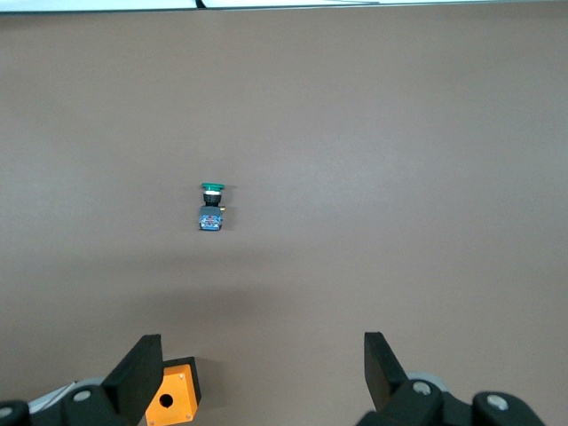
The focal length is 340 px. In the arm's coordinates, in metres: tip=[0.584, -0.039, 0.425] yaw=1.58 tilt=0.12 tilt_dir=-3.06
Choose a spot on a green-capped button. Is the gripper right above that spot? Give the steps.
Green-capped button: at (212, 207)
Going straight down, the gripper lands at: (280, 248)
Gap right in the picture ≈ -0.109 m
Gap up in the picture ≈ 0.074 m
Picture right, in the arm's axes = (cos(yaw), sin(yaw)) = (cos(1.58), sin(1.58)) = (-0.009, 1.000)
Picture up, in the arm's axes = (-sin(yaw), cos(yaw)) = (-1.000, -0.009)
Move = gap right × picture right + gap up × picture up = -0.109 × (-0.009, 1.000) + 0.074 × (-1.000, -0.009) = (-0.073, -0.110) m
New position = tip + move = (0.584, -0.039) + (-0.073, -0.110) = (0.511, -0.149) m
Length of the move = √((-0.073)² + (-0.110)²) = 0.132 m
Lined up (within 0.02 m)? 0.132 ≥ 0.02, so no
